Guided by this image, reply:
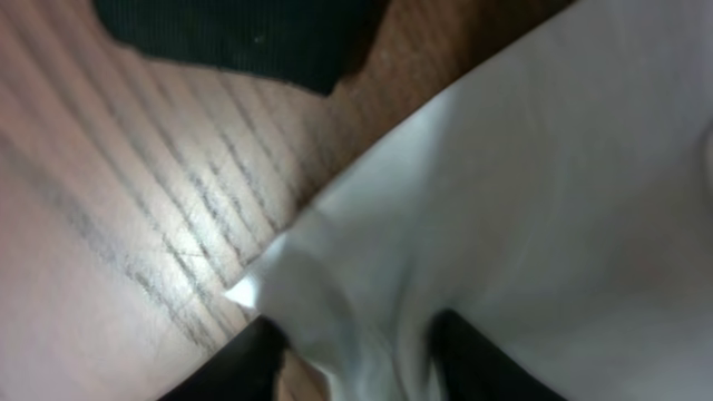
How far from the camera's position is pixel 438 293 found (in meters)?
0.094

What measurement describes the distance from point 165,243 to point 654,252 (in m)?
0.126

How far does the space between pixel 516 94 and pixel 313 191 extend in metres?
0.051

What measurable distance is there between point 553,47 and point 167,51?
79 millimetres

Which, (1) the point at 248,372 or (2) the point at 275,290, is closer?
(1) the point at 248,372

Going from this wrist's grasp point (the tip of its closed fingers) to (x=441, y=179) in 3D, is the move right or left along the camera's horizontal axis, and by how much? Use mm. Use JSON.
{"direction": "right", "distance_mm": 20}

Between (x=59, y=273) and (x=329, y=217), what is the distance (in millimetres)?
70

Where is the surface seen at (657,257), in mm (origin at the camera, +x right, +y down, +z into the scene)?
(80, 15, 96)

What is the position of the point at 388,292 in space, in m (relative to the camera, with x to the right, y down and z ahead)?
(0.007, 0.023, 0.092)

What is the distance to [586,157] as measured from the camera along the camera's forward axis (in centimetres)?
8.6

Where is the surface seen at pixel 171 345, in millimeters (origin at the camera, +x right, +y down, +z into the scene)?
(-51, 39, 97)

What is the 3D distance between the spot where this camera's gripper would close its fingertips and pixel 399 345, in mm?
13

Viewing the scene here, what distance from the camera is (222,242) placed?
0.293 ft

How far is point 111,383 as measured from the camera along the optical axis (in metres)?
0.100

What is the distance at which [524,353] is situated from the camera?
103 millimetres

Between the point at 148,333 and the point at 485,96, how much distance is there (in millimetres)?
104

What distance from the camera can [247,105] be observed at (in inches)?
3.16

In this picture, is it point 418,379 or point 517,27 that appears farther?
point 418,379

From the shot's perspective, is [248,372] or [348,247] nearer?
[248,372]

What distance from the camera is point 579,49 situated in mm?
79

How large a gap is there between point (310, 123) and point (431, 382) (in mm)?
78

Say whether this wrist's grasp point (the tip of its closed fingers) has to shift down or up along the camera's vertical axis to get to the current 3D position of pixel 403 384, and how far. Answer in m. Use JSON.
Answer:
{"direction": "down", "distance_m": 0.017}

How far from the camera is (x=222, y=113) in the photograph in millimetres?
80

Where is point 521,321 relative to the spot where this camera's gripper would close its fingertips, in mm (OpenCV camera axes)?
(46, -1, 3)

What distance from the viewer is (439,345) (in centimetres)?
9.1
